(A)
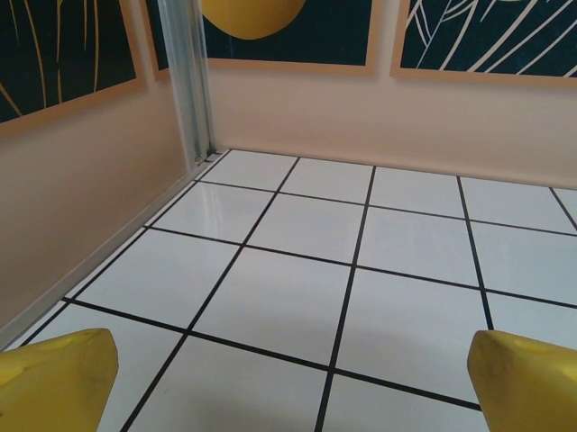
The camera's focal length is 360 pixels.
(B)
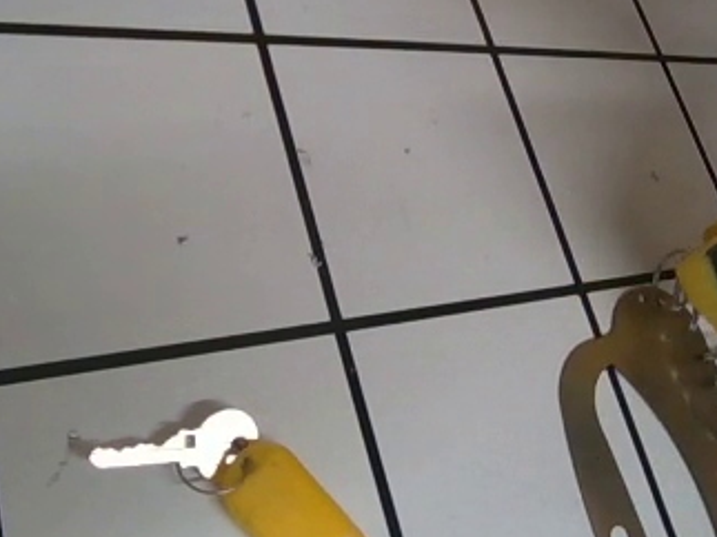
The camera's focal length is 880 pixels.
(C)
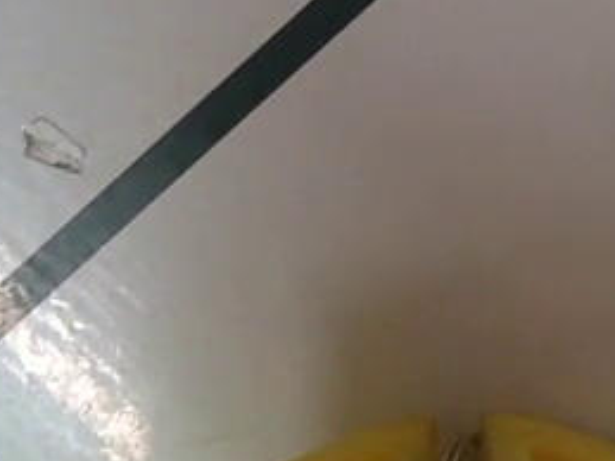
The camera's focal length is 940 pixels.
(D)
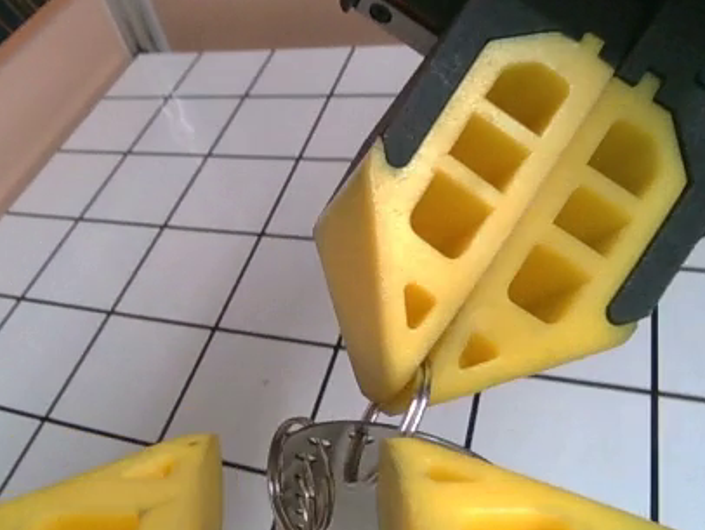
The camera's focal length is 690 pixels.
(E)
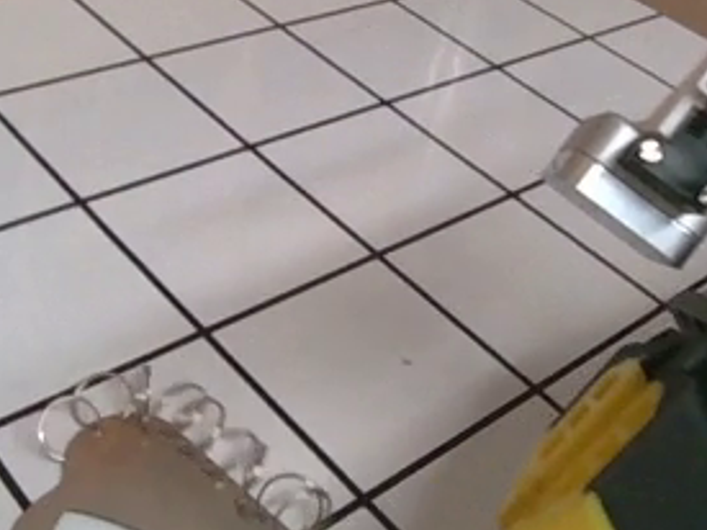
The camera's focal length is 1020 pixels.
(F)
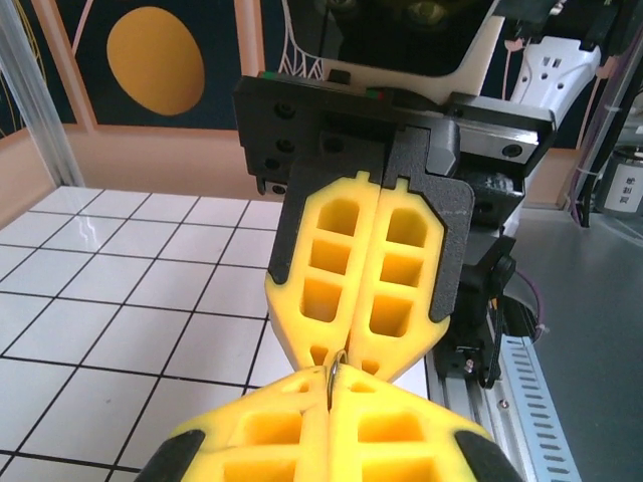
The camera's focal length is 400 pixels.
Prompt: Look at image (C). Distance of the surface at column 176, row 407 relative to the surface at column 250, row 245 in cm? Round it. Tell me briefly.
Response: Looks like 2 cm.

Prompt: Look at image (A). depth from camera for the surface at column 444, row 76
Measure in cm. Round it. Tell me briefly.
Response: Depth: 42 cm.

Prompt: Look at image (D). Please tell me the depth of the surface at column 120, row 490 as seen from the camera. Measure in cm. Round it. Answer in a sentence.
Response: The camera is 7 cm from the surface at column 120, row 490.

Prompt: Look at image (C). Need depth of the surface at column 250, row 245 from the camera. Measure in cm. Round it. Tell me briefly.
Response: 9 cm.

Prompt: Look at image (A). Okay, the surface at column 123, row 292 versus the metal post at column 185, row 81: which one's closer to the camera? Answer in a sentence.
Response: The surface at column 123, row 292 is the nearer one.

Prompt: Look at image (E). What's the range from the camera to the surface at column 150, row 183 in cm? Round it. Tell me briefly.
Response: Roughly 49 cm from the viewpoint.

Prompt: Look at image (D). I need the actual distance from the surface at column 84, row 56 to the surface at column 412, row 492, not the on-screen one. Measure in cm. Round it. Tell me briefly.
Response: Best guess: 88 cm.

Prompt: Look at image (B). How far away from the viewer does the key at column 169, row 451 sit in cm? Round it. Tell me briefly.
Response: Estimated at 22 cm.

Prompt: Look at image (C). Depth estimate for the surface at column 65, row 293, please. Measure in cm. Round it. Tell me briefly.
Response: 10 cm or so.

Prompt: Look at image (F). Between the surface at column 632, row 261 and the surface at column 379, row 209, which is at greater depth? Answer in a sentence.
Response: That's the surface at column 632, row 261.

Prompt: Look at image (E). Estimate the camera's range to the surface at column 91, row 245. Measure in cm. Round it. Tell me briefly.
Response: Approximately 45 cm.

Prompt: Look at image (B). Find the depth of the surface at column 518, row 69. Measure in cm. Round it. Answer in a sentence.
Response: Its depth is about 34 cm.

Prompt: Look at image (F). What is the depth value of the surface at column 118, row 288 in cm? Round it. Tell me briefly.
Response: Somewhere near 56 cm.

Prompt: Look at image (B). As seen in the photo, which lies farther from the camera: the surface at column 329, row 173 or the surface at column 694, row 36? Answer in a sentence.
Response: That would be the surface at column 694, row 36.

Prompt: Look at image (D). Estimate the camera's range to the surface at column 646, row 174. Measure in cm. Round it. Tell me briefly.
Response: 11 cm from the camera.

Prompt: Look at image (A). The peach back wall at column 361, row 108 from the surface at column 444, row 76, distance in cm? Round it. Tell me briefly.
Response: Roughly 11 cm.

